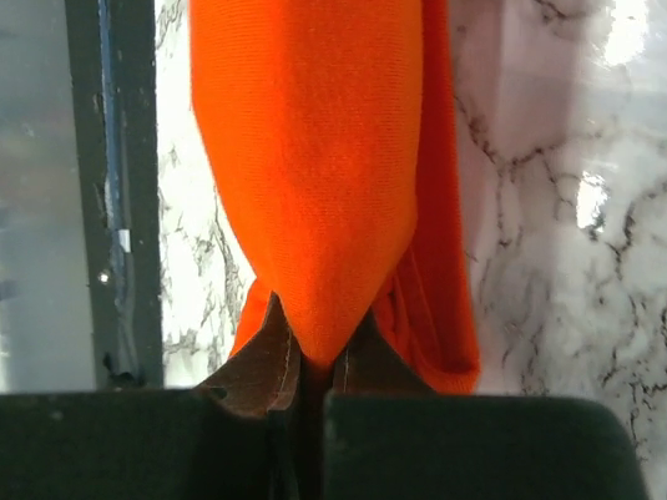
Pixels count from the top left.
the t-shirt near 311,124 z distance from camera: 89 millimetres.
farther from viewpoint the spot at 544,313 vs the spot at 24,339: The spot at 24,339.
which nearer the spot at 141,211 or the spot at 69,94: The spot at 141,211.
nearest pick (the spot at 188,218, the spot at 627,100): The spot at 627,100.
